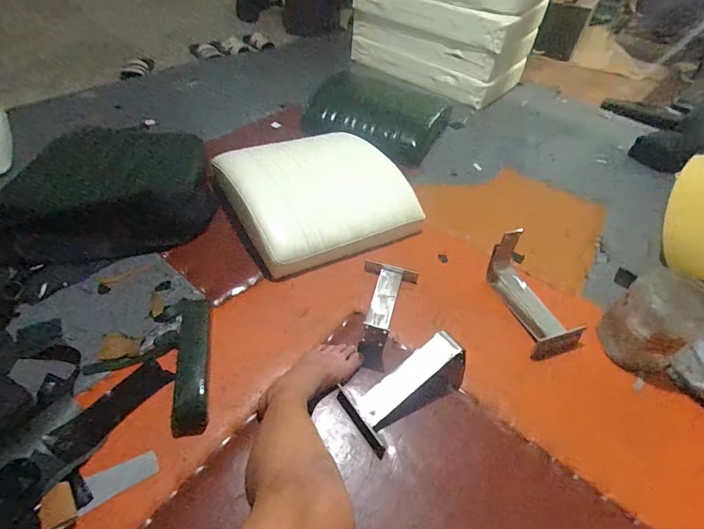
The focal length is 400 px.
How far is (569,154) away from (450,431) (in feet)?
5.458

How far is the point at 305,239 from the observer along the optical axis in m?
1.040

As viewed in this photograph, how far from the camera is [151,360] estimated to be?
0.834 m

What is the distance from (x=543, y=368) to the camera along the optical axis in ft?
3.020

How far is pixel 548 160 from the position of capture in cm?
169.5

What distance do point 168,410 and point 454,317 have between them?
0.675 m

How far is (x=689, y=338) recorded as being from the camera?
887 millimetres

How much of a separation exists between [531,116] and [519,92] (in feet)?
0.886

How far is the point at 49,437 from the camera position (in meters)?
0.690

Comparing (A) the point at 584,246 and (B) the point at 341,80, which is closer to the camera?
(A) the point at 584,246

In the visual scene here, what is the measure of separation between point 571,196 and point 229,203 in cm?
104.1

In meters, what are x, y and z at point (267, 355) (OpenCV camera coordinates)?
(-0.183, 0.196, 0.861)

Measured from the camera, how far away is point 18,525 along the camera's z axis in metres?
0.590

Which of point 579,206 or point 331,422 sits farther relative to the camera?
point 579,206

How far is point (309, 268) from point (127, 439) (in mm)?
548

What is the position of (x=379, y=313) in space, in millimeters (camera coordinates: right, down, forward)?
(69, 122, 993)

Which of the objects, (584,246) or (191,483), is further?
(584,246)

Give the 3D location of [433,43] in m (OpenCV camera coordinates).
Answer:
(0.415, -1.119, 2.016)

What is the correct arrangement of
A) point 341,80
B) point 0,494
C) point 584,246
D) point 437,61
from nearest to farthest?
point 0,494, point 584,246, point 341,80, point 437,61

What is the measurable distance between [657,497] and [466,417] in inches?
14.63

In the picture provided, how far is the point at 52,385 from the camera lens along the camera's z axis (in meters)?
0.748

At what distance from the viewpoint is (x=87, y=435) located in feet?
2.346

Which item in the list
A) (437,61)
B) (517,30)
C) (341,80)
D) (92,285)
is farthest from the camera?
(437,61)
